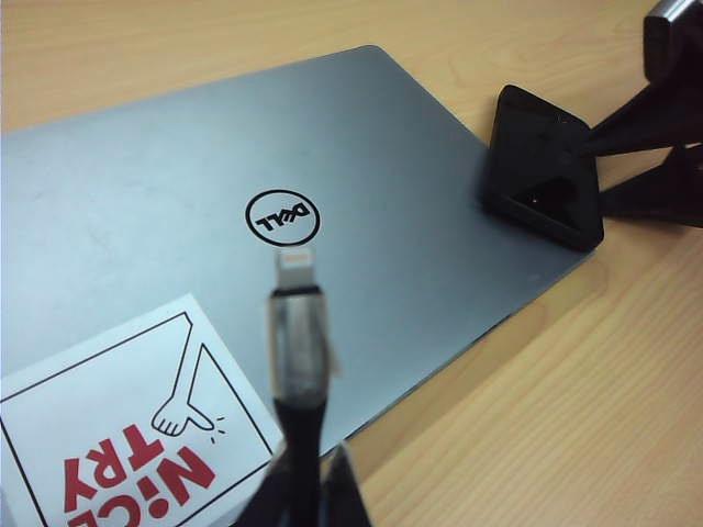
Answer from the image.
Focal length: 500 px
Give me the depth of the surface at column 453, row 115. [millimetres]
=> around 361 mm
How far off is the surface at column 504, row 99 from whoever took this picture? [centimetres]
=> around 38.6 cm
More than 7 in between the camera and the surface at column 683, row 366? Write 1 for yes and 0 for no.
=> 1
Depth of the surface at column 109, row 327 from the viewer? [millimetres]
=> around 214 mm
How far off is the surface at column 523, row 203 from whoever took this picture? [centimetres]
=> around 30.0 cm
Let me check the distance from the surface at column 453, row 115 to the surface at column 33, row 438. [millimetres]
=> around 310 mm
